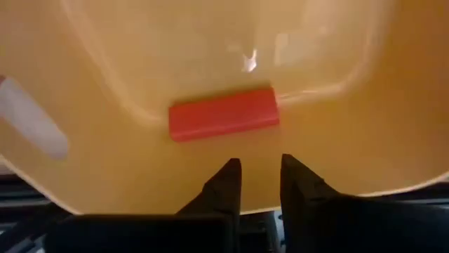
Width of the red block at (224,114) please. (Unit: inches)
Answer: about 1.1 inches
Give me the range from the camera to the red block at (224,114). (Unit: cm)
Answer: about 15.7 centimetres
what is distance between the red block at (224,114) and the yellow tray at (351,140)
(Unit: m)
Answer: about 0.086 metres
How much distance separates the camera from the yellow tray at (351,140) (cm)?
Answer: about 14.8 centimetres
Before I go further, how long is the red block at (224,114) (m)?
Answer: about 0.076 metres
